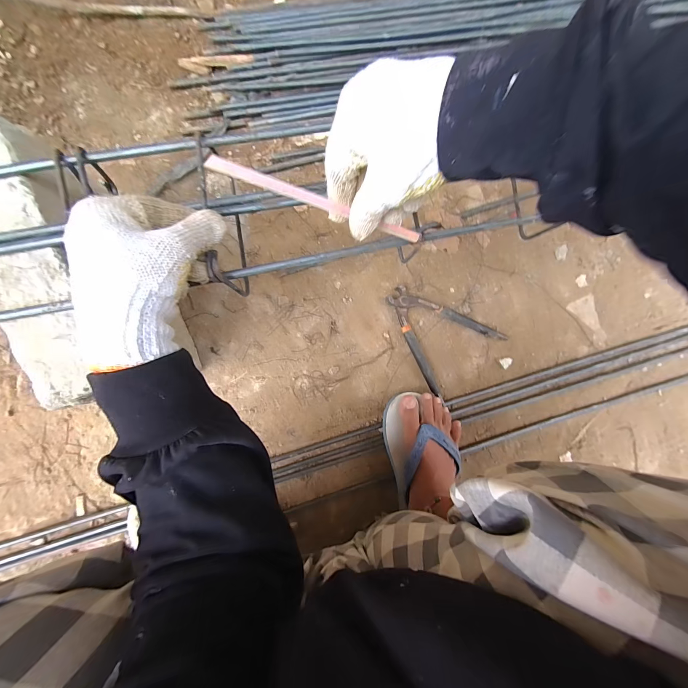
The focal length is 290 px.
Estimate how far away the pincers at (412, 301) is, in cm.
48.7
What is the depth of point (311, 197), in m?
0.230
